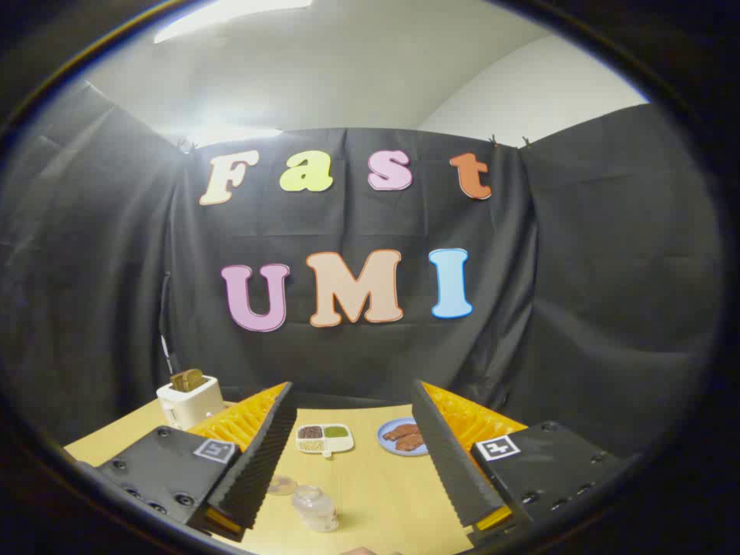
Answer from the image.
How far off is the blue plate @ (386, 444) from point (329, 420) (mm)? ~216 millimeters
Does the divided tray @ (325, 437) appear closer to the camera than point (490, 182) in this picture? yes
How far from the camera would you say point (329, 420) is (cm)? ~66.0 centimeters
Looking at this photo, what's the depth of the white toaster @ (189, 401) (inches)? ~18.0 inches
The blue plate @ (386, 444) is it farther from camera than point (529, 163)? no
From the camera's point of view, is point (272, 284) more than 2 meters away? no
